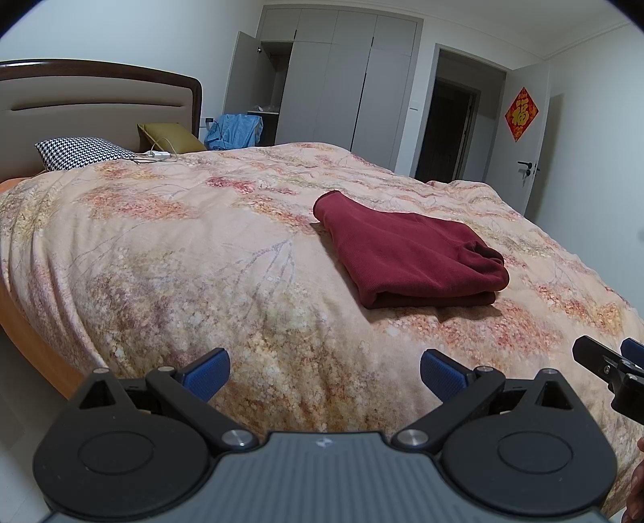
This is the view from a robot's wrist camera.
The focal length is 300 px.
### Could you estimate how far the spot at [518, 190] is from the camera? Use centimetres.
208.9 cm

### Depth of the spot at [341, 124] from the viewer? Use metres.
2.711 m

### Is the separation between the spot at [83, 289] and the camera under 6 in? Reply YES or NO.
NO

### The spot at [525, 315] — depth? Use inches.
12.9 in

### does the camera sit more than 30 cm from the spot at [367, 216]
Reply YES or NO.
YES

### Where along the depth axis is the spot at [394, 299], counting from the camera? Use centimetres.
29.4 cm

